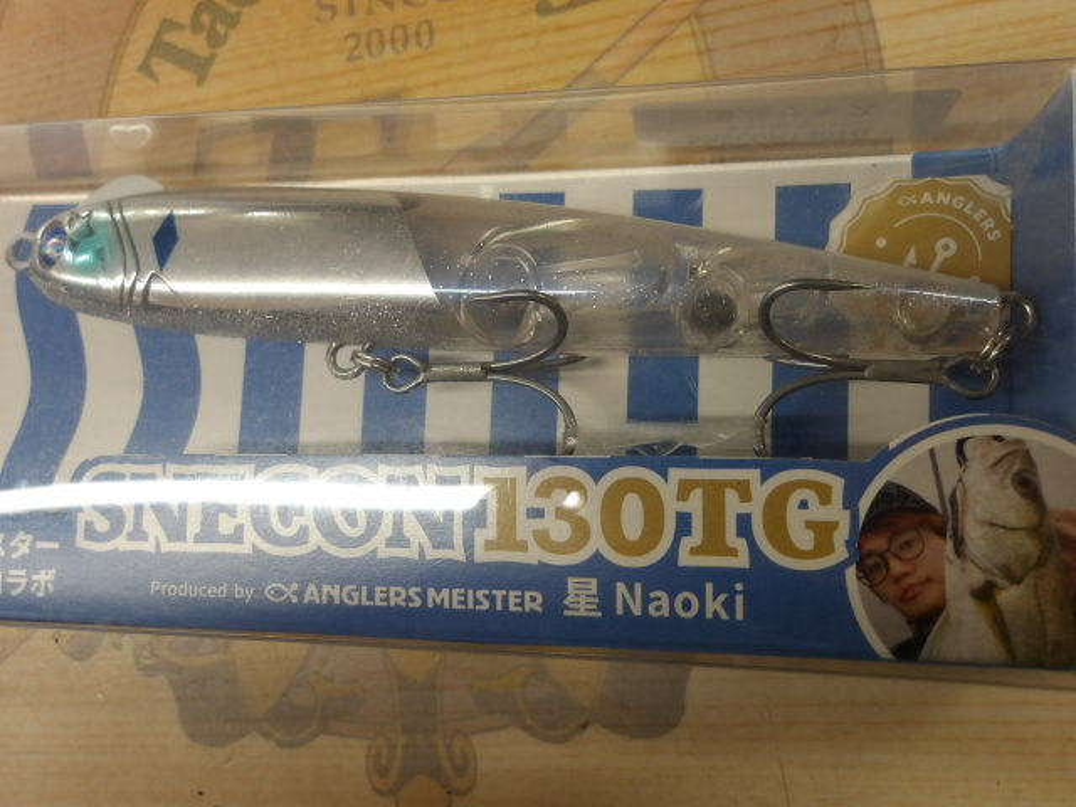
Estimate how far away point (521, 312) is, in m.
0.098
